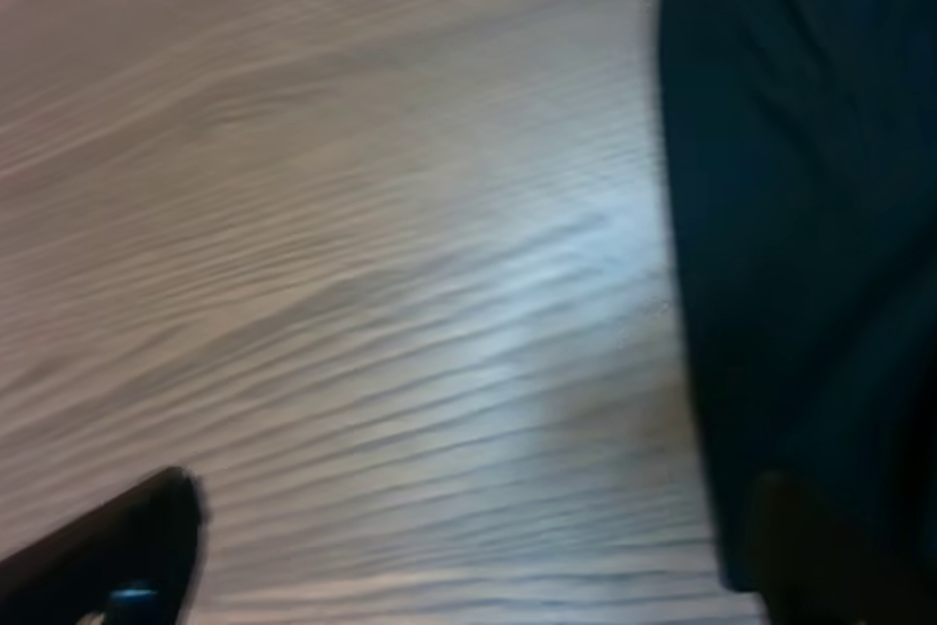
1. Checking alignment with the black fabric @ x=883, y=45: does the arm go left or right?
right
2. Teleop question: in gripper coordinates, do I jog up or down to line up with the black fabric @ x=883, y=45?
up
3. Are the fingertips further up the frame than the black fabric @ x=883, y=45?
no
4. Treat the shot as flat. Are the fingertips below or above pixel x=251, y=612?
above
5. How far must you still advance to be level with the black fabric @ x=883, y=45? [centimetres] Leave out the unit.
15.1
